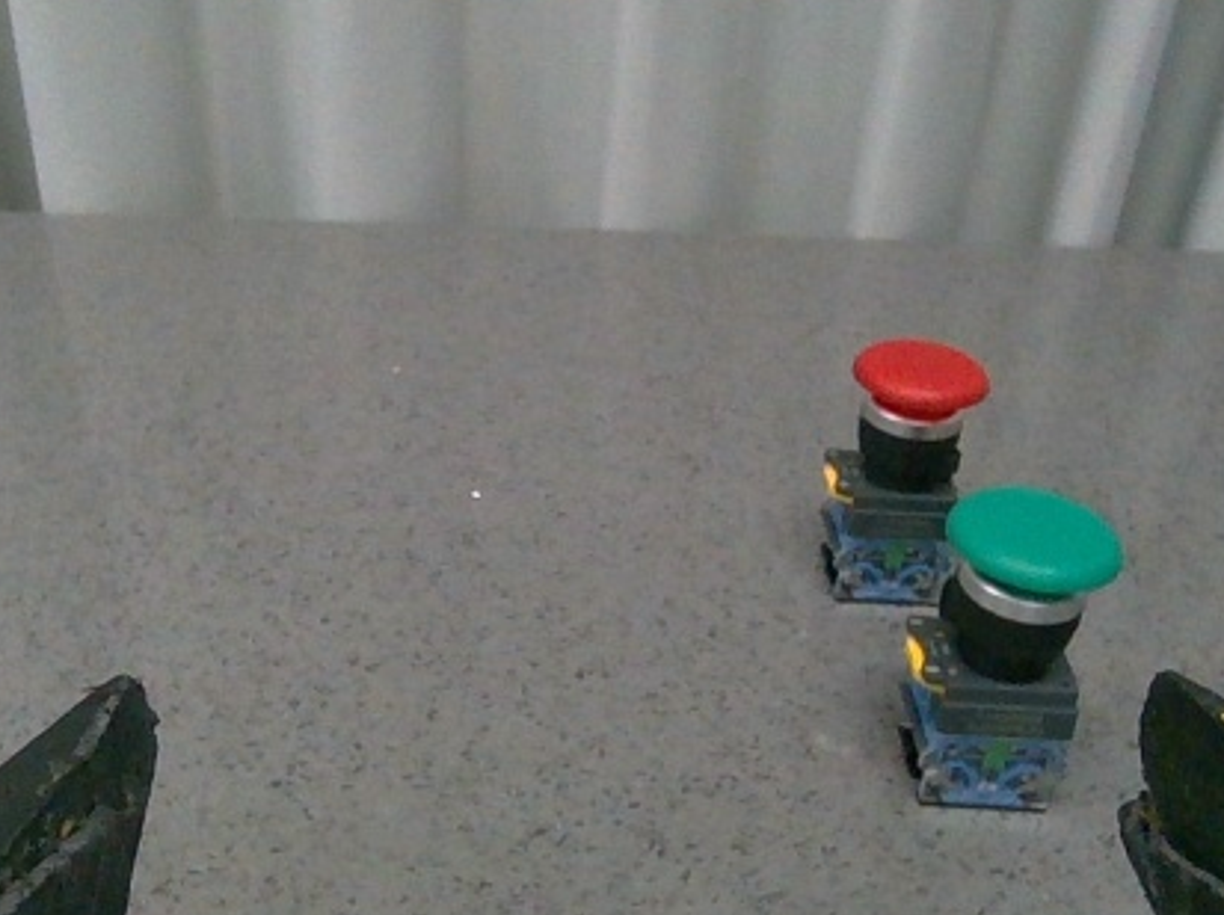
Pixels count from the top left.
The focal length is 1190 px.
If I'm looking through this camera, how far away is the red button seen at (932, 383)? No need to be exact. Reply in plain English.
Answer:
Along the camera's viewing axis, the red button seen at (932, 383) is 0.34 m out.
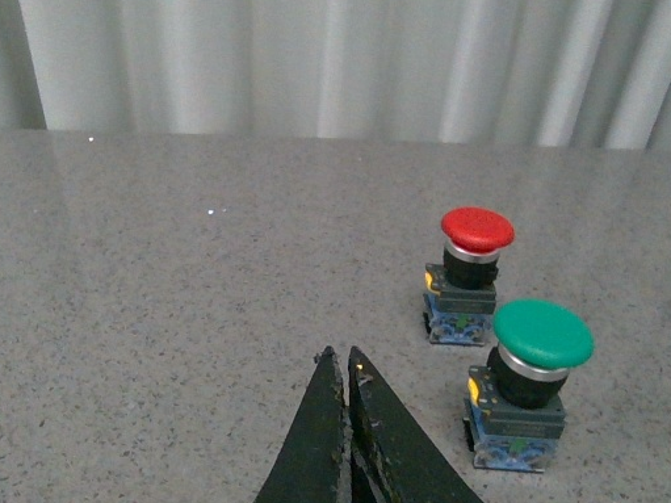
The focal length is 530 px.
If I'm looking through this camera, how far away is the red button seen at (478, 230)? No need to be exact. Reply in plain English.
Answer:
Along the camera's viewing axis, the red button seen at (478, 230) is 0.28 m out.
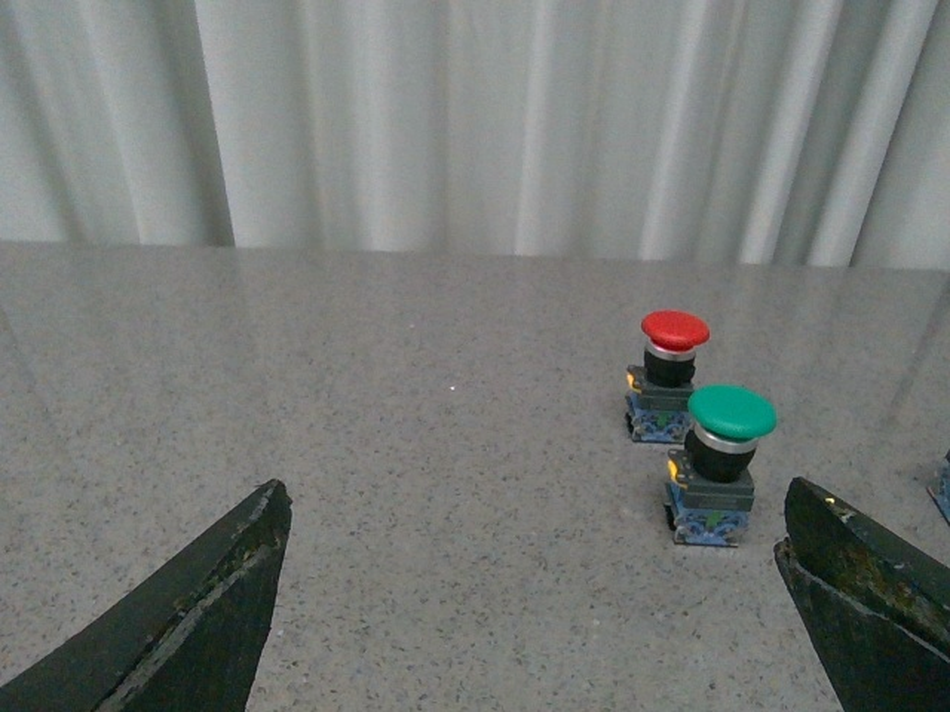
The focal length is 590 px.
If I'm looking through this camera, how far away is the green button seen at (731, 411)? No need to be exact. Reply in plain English.
Answer:
Along the camera's viewing axis, the green button seen at (731, 411) is 0.26 m out.
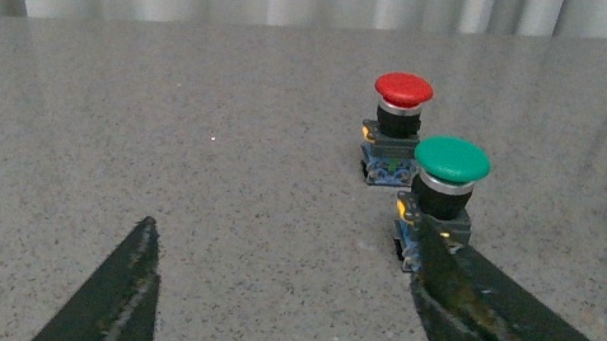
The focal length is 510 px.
If I'm looking through this camera, how far away is the red button seen at (404, 90)? No need to be exact. Reply in plain English.
Answer:
Along the camera's viewing axis, the red button seen at (404, 90) is 0.34 m out.
